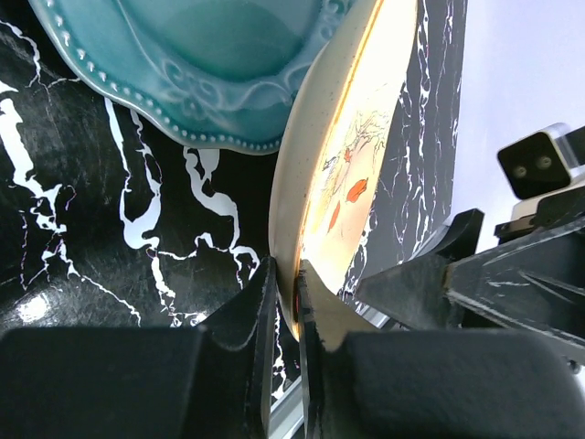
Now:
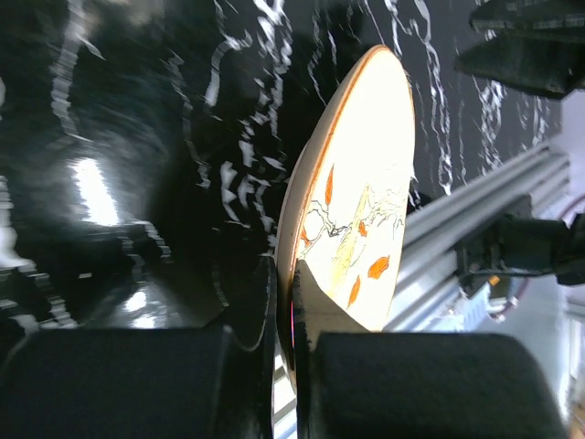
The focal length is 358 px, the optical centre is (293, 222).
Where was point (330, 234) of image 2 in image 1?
moved
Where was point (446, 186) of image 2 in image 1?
[276, 391]
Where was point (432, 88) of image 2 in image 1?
hidden
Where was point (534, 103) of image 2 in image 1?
[418, 207]
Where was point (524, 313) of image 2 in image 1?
hidden
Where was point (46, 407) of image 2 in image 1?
on the gripper
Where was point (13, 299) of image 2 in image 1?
out of view
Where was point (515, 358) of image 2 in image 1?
on the gripper
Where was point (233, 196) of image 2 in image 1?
out of view
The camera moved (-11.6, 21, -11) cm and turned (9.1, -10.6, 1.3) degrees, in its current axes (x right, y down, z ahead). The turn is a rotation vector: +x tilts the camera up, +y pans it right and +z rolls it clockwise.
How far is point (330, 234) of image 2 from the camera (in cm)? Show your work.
Match in image 1: it moved, so can't triangulate
Depth ≈ 19.7 cm
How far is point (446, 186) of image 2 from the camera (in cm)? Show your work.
Match in image 1: (276, 391)
Lens distortion: small
With the camera's turn undone = (276, 391) rotated by (-9.1, 10.6, -1.3) degrees = (349, 469)
Parallax in y = 469 - 186 = 283 px
Pixels from centre = 469 - 222 = 247 px
Depth = (focal length * move down - pixels from centre * move ahead) / parallax = (358 * 21 - 247 * (-11)) / 283 = (7518 - (-2717)) / 283 = 10235 / 283 = 36.2 cm
